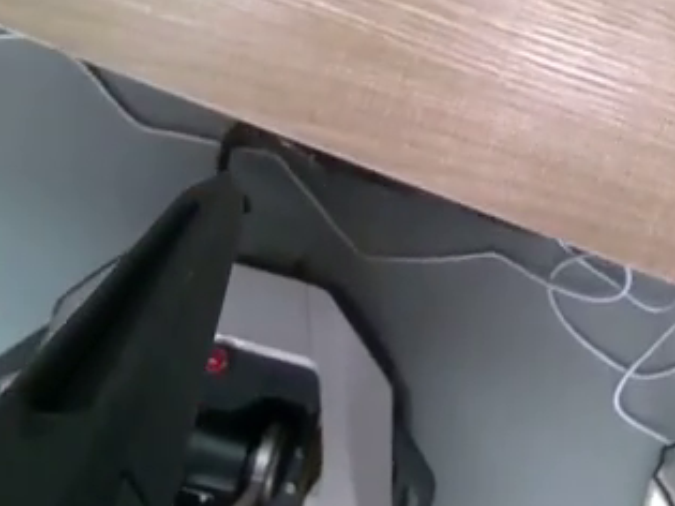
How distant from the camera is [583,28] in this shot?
1.051 ft

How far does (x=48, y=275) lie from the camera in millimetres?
1175

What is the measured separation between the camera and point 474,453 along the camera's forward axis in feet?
3.495

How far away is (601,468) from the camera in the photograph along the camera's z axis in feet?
3.352

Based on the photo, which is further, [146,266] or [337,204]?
[337,204]

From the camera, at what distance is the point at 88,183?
1164 millimetres

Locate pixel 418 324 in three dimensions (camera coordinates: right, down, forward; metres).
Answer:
(0.128, 0.110, 1.084)

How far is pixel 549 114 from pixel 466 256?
751 mm

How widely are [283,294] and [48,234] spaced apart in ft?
1.457

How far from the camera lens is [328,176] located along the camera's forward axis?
1.104 metres

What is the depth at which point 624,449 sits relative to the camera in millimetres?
1013

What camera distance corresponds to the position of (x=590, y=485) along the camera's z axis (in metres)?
1.025

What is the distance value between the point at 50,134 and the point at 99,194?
12.7 cm

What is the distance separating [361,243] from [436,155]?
764mm

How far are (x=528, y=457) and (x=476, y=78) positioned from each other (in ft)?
2.787

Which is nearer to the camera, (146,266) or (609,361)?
(146,266)

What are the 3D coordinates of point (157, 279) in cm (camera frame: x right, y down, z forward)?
(-2.3, 0.3, 9.8)

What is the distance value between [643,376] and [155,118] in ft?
2.793

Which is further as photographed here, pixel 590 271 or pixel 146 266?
pixel 590 271

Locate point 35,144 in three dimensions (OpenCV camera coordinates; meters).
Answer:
(-0.467, -0.173, 1.187)

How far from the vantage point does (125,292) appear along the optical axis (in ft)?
0.315
